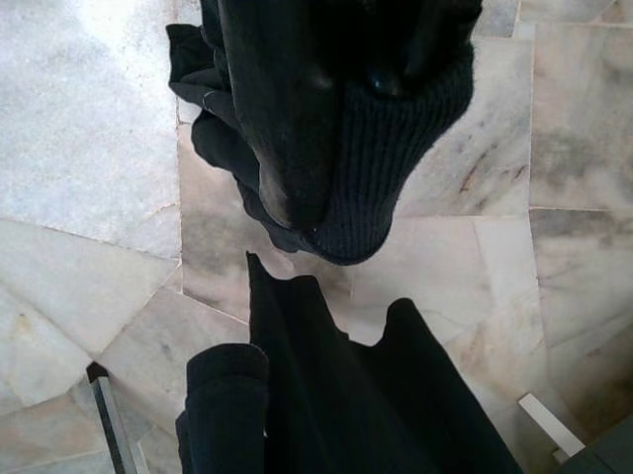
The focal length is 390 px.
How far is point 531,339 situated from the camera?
89.5 cm

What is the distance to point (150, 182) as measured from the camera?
630 mm

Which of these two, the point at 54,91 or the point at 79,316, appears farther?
the point at 79,316

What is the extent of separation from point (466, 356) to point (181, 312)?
608 mm

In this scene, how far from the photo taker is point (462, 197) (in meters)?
0.75

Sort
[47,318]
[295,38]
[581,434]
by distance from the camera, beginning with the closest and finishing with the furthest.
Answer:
1. [295,38]
2. [47,318]
3. [581,434]

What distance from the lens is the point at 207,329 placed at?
2.373 feet

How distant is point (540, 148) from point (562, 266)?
0.891ft

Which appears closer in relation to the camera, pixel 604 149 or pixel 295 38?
pixel 295 38

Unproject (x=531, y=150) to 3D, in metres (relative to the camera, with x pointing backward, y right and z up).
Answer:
(-0.750, 0.407, 0.165)

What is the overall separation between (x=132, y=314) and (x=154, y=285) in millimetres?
68

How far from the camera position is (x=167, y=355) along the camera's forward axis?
2.379 ft

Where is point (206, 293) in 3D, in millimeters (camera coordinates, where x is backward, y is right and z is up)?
(-702, -193, -98)

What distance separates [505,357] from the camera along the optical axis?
89.6 cm

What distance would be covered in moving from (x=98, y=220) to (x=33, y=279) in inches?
5.84

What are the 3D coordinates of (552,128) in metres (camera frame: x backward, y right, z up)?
(-0.744, 0.443, 0.204)

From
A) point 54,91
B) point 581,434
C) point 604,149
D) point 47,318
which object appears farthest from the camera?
point 581,434

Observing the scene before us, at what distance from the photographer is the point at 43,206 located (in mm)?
613

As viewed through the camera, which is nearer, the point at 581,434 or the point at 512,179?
the point at 512,179

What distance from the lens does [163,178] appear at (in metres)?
0.63

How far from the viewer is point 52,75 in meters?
0.56

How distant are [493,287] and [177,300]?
0.63 meters

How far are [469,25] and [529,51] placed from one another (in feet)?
2.50
